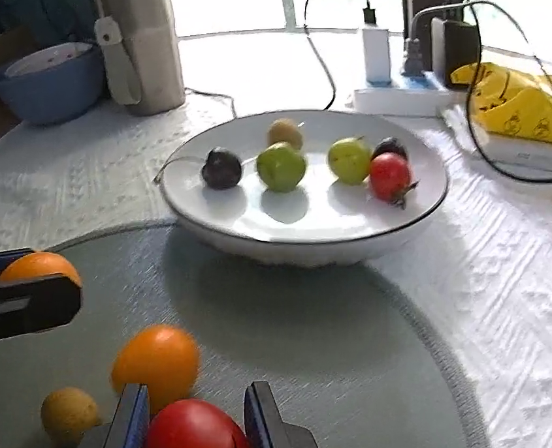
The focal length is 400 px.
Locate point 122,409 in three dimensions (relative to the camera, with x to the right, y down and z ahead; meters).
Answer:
(-0.039, 0.048, 0.091)

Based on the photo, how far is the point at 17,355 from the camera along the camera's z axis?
6.76 inches

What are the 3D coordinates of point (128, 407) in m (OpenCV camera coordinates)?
(-0.038, 0.048, 0.092)

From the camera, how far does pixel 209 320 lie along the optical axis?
18.8 cm

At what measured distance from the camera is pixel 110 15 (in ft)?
1.13

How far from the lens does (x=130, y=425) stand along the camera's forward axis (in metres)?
0.09

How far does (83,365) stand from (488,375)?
19.1 cm

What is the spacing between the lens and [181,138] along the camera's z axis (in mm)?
366

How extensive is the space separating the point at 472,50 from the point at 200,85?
1.102 feet

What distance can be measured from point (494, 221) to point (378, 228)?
8.9 cm

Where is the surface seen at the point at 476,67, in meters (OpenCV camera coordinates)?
(0.170, -0.133, 0.287)

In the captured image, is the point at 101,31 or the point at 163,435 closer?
the point at 163,435

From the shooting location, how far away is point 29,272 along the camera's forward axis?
0.424 ft

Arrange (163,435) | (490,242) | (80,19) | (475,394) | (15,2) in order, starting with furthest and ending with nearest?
1. (15,2)
2. (80,19)
3. (490,242)
4. (475,394)
5. (163,435)

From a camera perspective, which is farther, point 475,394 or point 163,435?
point 475,394

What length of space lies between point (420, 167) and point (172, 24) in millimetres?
299

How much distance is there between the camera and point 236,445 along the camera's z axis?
0.09 metres

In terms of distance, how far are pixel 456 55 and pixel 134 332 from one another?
36.6 centimetres

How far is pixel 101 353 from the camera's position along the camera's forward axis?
173mm

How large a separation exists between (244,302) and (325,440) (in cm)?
8.2

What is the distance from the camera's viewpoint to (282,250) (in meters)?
0.18

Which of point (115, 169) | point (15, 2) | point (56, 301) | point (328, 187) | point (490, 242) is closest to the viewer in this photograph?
point (56, 301)

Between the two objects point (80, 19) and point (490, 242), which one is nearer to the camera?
point (490, 242)
